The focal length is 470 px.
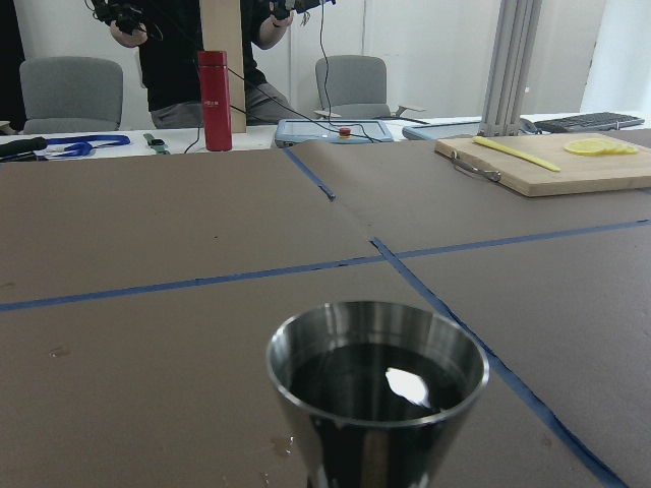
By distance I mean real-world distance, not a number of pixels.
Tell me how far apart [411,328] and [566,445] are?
0.383ft

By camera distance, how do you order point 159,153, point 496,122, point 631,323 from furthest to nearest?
point 159,153, point 496,122, point 631,323

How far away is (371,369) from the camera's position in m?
0.192

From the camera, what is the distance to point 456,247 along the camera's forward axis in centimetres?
44.6

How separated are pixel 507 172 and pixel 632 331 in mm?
320

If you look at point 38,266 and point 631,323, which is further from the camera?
point 38,266

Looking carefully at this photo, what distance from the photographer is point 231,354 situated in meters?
0.296

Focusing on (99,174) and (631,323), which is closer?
(631,323)

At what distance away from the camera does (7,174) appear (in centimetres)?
61.4

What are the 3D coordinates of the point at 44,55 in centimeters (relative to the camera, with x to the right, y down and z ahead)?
(-130.6, -88.7, 218.0)

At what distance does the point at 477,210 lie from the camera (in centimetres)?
53.2

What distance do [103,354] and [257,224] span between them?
0.222 meters

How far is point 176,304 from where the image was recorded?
13.62 inches

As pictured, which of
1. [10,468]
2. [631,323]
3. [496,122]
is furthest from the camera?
[496,122]

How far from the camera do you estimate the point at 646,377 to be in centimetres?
28.4

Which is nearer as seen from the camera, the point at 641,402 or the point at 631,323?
the point at 641,402

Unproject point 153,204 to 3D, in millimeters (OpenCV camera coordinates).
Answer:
(-192, -46, 525)

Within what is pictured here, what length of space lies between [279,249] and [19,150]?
0.755 metres

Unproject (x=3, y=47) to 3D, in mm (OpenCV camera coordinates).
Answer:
(-1371, -848, 1993)

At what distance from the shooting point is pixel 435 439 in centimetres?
14.7

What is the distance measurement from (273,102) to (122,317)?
140.9 centimetres

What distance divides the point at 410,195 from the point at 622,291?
256mm

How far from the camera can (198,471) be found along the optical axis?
0.220m
